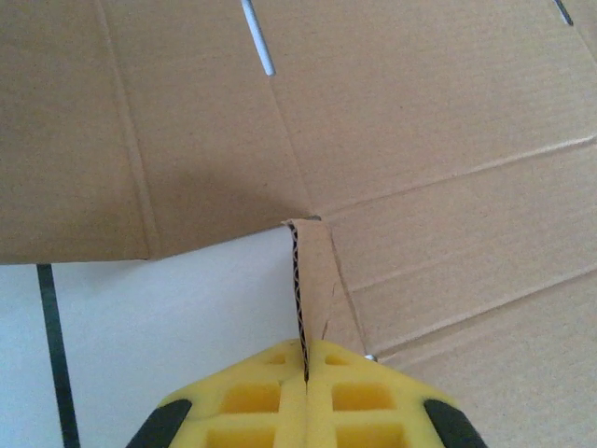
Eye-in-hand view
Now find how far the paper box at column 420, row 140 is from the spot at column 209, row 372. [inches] About 4.4in.
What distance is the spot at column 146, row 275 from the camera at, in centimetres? Its depth is about 11.3cm.
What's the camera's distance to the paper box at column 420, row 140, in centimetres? The camera is 14.2cm from the paper box at column 420, row 140.
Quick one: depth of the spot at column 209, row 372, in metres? It's 0.108m away.
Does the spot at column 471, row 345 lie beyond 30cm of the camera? no
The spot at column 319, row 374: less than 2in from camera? no
